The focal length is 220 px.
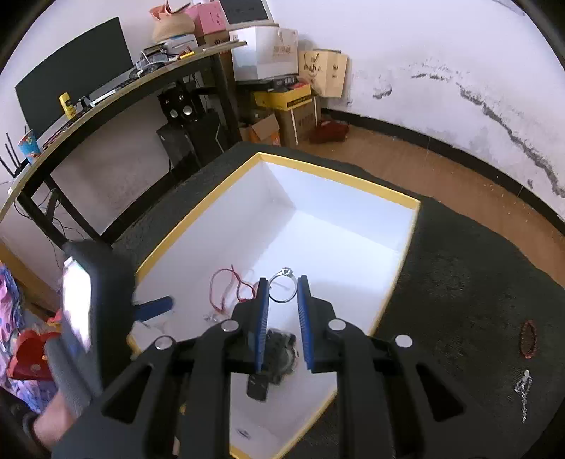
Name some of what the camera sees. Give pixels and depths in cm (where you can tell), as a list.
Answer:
- silver chain (523, 390)
- monitor (71, 87)
- silver ring (281, 290)
- red bead bracelet (529, 340)
- box (339, 178): 26.1 cm

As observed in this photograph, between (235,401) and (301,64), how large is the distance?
169.7cm

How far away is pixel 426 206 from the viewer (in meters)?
0.339

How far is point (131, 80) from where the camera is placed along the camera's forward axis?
0.490m

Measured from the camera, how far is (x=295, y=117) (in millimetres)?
1195

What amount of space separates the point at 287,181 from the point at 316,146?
44.14 inches

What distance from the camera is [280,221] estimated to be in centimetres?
36.2

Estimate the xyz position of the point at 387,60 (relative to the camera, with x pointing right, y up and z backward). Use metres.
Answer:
(0.643, 1.064, -0.910)

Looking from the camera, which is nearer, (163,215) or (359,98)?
(163,215)

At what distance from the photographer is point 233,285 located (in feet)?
0.992

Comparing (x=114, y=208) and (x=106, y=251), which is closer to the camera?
(x=106, y=251)

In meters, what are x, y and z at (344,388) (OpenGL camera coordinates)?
(0.018, -0.047, -0.050)

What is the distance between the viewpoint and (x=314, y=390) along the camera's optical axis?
0.652ft

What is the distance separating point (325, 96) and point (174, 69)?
103.0 centimetres

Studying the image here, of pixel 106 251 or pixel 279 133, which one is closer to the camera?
pixel 106 251

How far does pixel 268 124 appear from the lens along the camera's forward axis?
1.095 metres

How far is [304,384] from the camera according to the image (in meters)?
0.206

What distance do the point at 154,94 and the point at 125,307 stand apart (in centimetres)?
131.7
